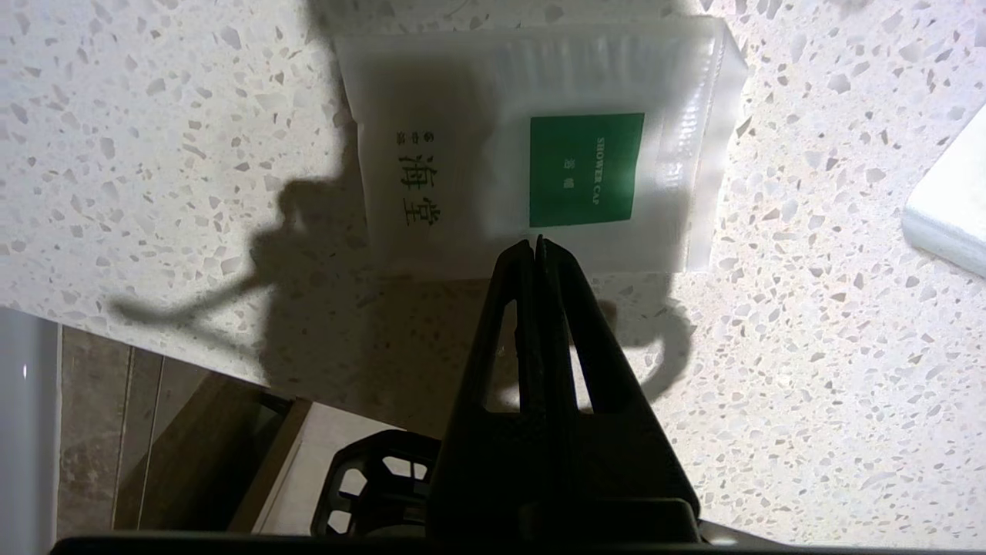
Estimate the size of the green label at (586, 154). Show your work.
Real span: about 2.9 cm
Edges: (586, 116), (586, 223)
Span in pixels = 223 - 116 = 107 px
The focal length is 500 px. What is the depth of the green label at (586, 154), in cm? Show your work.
Distance from the camera = focal length * real span / span in pixels = 500 * 2.9 / 107 = 13.6 cm
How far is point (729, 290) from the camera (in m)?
0.156
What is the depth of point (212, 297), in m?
0.158
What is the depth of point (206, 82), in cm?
12.8
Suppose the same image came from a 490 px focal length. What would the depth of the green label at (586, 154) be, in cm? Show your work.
Distance from the camera = focal length * real span / span in pixels = 490 * 2.9 / 107 = 13.3 cm
